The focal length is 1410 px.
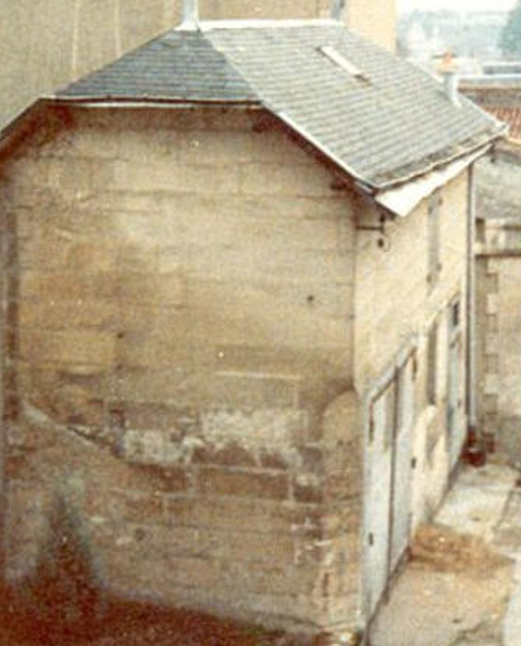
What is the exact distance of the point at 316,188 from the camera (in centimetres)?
1170

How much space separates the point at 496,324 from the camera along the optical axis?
19.6 m

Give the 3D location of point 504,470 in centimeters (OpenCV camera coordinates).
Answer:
(336, 202, 1959)

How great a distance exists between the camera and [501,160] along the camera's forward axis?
32.7 m

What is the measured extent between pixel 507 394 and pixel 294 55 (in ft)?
23.0

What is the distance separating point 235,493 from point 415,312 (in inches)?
148

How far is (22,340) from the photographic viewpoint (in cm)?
1242

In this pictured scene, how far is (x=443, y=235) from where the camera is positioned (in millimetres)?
17105

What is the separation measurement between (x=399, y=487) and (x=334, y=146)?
4.17 m

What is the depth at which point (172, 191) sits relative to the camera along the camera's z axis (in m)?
12.0

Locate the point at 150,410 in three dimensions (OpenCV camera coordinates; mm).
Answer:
(-955, 764, 12275)

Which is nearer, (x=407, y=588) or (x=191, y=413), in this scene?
(x=191, y=413)

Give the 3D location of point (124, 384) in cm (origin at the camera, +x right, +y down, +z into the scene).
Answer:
(-119, 53, 1229)

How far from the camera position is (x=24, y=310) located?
12.4m

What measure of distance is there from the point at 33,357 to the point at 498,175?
63.9 ft

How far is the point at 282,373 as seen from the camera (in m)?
12.0

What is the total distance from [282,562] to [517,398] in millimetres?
8352

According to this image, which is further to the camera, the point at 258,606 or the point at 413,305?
the point at 413,305

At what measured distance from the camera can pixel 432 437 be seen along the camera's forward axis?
16.6 metres

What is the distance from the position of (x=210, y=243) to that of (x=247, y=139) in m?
0.95
